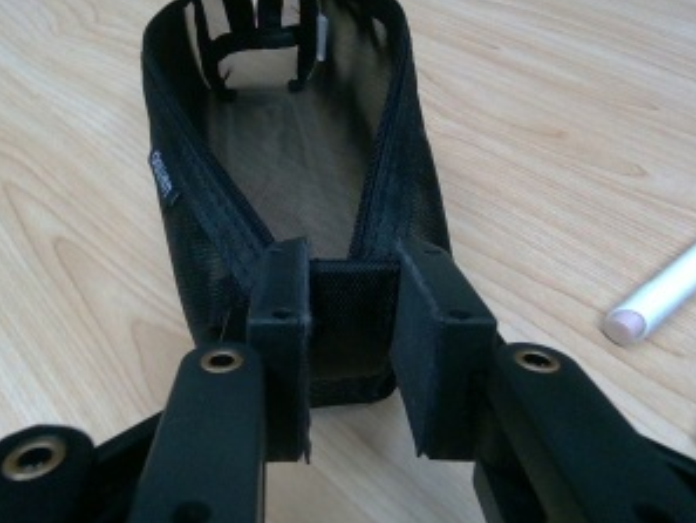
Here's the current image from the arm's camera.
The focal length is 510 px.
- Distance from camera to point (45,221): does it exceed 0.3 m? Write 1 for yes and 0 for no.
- 0
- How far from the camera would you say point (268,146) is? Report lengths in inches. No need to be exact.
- 10 in
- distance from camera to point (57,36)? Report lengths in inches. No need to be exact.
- 12 in
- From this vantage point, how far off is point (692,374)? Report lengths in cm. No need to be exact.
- 19 cm
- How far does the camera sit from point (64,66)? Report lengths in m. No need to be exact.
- 0.29 m
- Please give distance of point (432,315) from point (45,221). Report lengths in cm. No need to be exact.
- 20 cm
